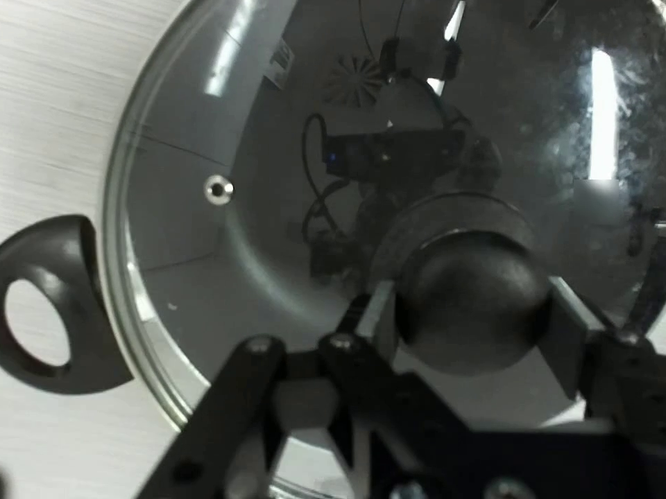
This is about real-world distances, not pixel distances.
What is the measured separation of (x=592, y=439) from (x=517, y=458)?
1.9 centimetres

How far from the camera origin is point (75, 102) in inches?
12.56

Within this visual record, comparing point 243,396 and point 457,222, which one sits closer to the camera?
point 243,396

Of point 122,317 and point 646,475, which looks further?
point 122,317

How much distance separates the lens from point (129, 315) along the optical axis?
21.0 cm

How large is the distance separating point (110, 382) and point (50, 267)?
0.199 ft

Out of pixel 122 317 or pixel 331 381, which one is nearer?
pixel 331 381

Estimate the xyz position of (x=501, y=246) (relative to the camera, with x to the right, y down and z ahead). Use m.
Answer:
(0.051, -0.001, 0.150)

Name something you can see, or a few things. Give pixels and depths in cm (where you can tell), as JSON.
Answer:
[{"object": "short loop handle", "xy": [88, 340], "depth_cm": 23.6}, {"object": "small metal-ringed vent", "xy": [218, 188]}]

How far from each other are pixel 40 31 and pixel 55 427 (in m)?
0.27

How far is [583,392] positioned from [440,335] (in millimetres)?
42

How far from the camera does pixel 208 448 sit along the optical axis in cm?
8.9

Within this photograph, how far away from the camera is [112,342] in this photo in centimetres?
23.7

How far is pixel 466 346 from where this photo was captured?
15.1cm

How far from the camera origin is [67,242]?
0.741ft

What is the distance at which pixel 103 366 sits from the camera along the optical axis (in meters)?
0.24

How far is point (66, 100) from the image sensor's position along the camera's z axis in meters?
0.32

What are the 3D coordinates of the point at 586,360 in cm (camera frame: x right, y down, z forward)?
(6.4, 2.8, 12.5)
